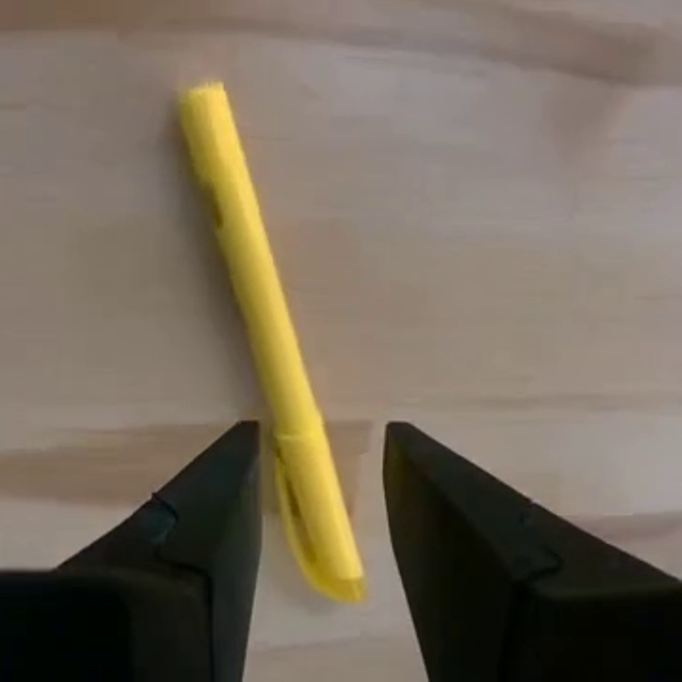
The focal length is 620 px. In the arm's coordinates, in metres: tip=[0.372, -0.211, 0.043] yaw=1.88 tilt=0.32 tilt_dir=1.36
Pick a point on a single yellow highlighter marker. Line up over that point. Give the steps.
Single yellow highlighter marker: pixel (264, 332)
Spot straight below the gripper: (272, 352)
Offset right in the picture ≈ -0.002 m
Offset up in the picture ≈ 0.005 m
Picture right, in the arm's axes = (cos(yaw), sin(yaw)) = (cos(1.88), sin(1.88)) = (-0.304, 0.953)
Picture up, in the arm's axes = (-sin(yaw), cos(yaw)) = (-0.953, -0.304)
Move = offset right × picture right + offset up × picture up = -0.002 × (-0.304, 0.953) + 0.005 × (-0.953, -0.304) = (-0.004, -0.003) m
Goal = tip + move = (0.372, -0.211) + (-0.004, -0.003) = (0.368, -0.214) m
Distance to move = √((-0.004)² + (-0.003)²) = 0.005 m
Lined up to begin with (within 0.02 m)? 0.005 < 0.02, so yes
